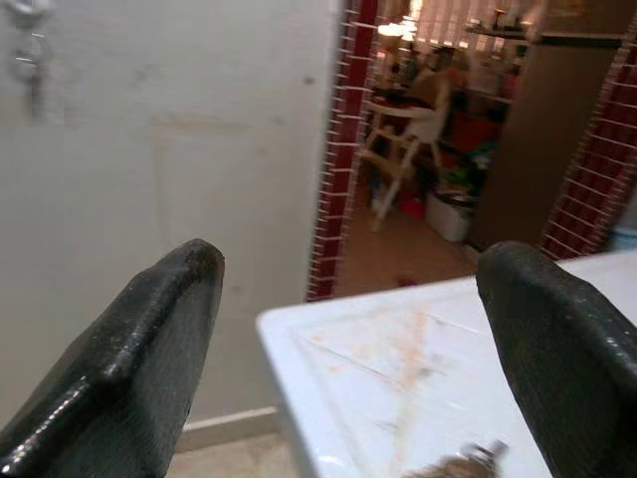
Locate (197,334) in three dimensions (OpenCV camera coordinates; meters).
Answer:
(-0.024, 0.021, 0.082)

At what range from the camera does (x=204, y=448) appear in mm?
967

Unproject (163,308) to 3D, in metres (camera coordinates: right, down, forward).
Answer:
(-0.026, 0.013, 0.067)

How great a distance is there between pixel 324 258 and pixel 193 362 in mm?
778

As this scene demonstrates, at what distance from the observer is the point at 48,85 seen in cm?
58.9

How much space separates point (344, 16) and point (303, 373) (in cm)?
58.4

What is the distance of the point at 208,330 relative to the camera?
9.2 cm

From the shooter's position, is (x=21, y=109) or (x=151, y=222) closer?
(x=21, y=109)

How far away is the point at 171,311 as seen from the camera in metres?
0.068

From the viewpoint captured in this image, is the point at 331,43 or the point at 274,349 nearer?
the point at 274,349

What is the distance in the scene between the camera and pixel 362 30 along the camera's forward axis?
0.669 metres

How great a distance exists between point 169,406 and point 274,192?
736 millimetres

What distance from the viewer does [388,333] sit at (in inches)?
15.57

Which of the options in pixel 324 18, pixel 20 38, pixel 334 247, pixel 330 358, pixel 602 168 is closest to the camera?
pixel 330 358

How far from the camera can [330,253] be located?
0.856 m

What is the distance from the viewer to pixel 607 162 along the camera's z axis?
43.94 inches

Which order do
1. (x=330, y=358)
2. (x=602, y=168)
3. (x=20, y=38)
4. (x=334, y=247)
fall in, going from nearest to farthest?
1. (x=330, y=358)
2. (x=20, y=38)
3. (x=334, y=247)
4. (x=602, y=168)

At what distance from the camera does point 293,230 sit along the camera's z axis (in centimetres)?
83.8

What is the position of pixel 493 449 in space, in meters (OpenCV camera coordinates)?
(0.130, 0.159, 0.292)

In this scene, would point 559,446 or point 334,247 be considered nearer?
point 559,446

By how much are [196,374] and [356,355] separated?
0.979ft

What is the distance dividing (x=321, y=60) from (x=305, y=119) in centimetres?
10.5

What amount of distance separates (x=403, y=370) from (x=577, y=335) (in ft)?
1.011
